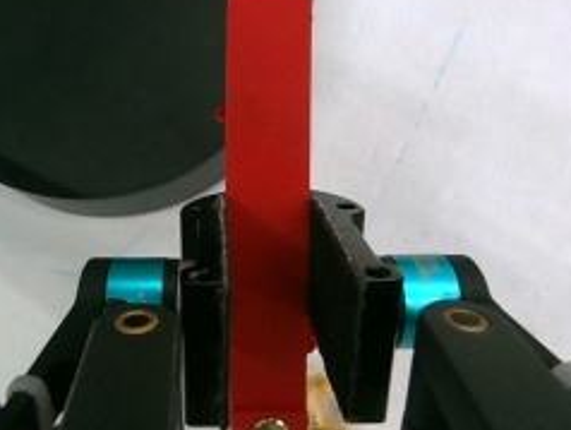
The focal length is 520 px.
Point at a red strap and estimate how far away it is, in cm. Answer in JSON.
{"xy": [265, 219], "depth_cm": 9.5}
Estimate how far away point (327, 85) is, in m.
0.199
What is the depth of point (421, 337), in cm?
7.0
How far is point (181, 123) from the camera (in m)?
0.201
